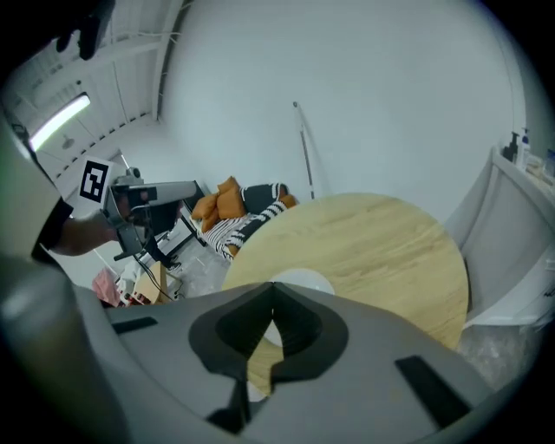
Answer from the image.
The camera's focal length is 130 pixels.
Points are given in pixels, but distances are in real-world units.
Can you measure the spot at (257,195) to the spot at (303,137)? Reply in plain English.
The segment joining the spot at (257,195) and the spot at (303,137) has a length of 738 mm.
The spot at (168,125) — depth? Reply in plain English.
The distance from the camera to the spot at (168,125) is 1768 mm.
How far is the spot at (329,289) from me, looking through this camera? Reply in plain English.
The z-distance from the camera to the spot at (329,289) is 224 mm.
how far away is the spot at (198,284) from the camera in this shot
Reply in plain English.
The z-distance from the camera to the spot at (198,284) is 1397 mm.
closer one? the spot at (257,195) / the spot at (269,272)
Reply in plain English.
Between the spot at (257,195) and the spot at (269,272), the one that comes first in depth is the spot at (269,272).
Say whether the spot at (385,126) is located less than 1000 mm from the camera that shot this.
Yep
